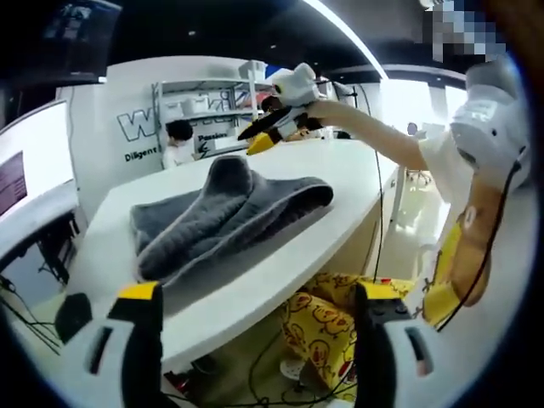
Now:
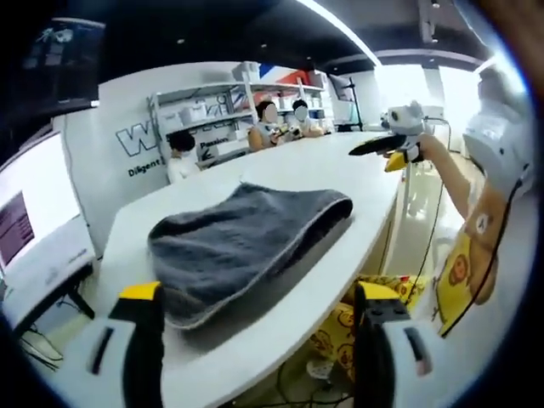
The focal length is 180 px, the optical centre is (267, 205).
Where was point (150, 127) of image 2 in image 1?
[152, 114]
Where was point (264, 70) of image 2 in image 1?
[270, 71]
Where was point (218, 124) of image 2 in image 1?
[218, 119]
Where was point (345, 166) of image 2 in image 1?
[334, 166]
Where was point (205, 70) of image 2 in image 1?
[212, 65]
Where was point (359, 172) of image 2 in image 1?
[347, 172]
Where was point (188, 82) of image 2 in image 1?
[194, 74]
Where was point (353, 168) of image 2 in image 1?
[341, 169]
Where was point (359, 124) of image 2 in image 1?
hidden
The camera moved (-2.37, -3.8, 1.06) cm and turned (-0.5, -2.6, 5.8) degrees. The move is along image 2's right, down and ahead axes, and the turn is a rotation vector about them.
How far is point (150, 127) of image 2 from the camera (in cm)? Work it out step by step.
Same point in image 1: (152, 114)
Lens distortion: too large to triangulate
Estimated depth ≈ 233.9 cm
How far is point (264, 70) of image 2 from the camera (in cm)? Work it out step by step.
Same point in image 1: (270, 71)
Lens distortion: too large to triangulate
Estimated depth ≈ 379.2 cm
